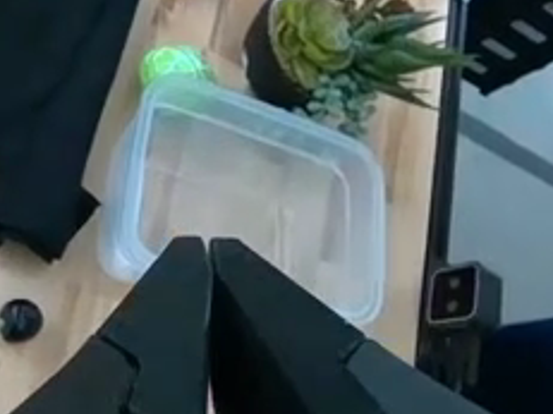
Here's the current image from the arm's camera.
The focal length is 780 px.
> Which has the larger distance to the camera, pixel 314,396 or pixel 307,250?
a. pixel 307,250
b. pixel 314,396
a
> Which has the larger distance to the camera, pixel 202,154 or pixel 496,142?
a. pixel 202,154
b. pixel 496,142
b
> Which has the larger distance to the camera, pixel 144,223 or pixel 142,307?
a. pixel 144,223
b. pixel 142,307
a
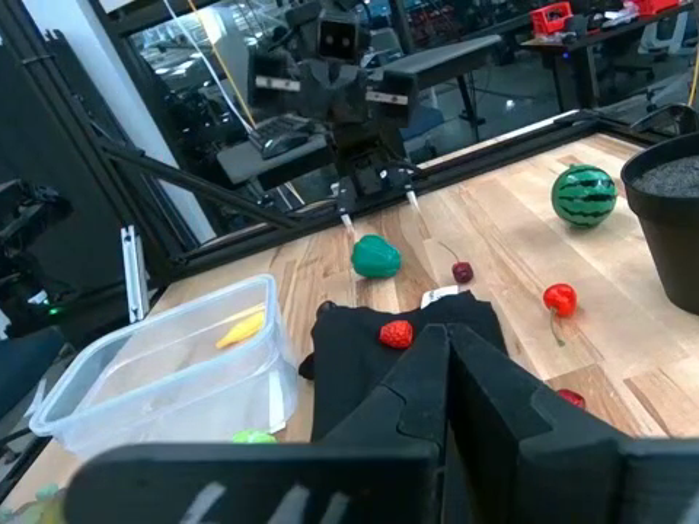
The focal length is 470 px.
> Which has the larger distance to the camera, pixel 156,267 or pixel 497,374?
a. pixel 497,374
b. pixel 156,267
b
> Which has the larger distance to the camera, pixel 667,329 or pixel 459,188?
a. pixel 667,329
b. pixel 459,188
b
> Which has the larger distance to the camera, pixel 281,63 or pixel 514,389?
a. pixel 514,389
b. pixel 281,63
b
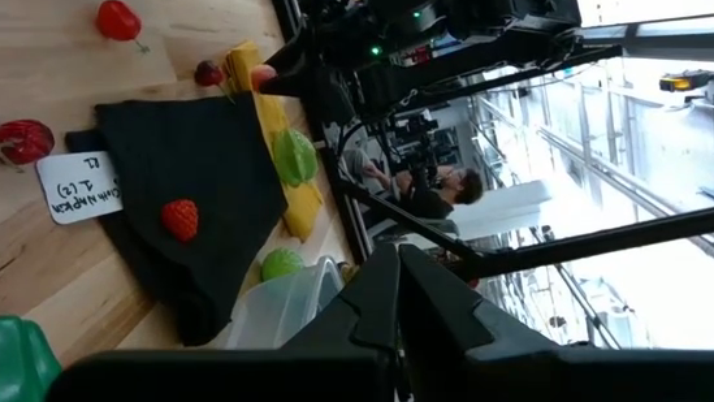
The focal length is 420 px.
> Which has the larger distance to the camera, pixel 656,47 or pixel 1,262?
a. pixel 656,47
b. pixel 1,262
a
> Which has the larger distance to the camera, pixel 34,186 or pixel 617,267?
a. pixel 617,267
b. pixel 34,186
a
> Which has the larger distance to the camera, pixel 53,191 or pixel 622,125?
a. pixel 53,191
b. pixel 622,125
b
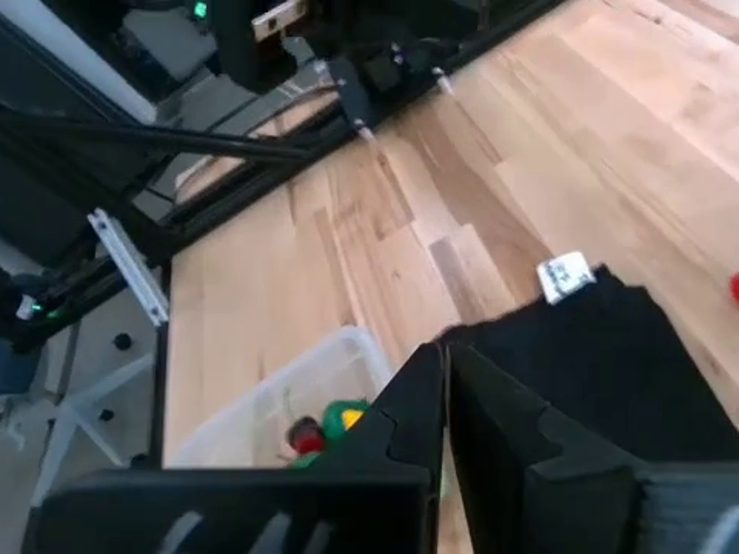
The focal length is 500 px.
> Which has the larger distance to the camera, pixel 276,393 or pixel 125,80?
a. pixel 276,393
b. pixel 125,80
b
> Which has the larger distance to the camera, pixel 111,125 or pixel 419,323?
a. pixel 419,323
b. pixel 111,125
b
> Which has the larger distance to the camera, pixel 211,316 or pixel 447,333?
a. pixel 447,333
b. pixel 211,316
b
